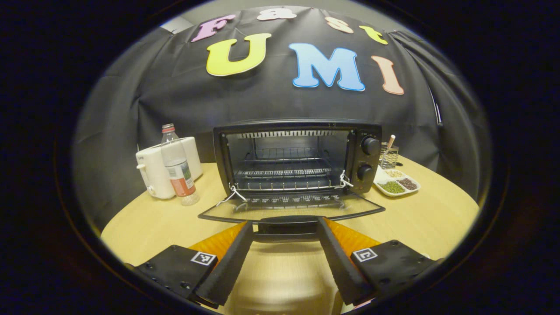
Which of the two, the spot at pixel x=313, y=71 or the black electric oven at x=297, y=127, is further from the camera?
The spot at pixel x=313, y=71.
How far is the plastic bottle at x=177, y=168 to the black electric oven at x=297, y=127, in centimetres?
29.4 cm.
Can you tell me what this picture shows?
A fisheye view from a gripper facing a black toaster oven with its door open on a light wooden table, with a bottle, a white appliance and a divided dish nearby, and colorful letters on a dark backdrop behind.
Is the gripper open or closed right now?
It's open.
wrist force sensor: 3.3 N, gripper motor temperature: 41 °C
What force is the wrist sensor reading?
The wrist force sensor reads 3.3 N.
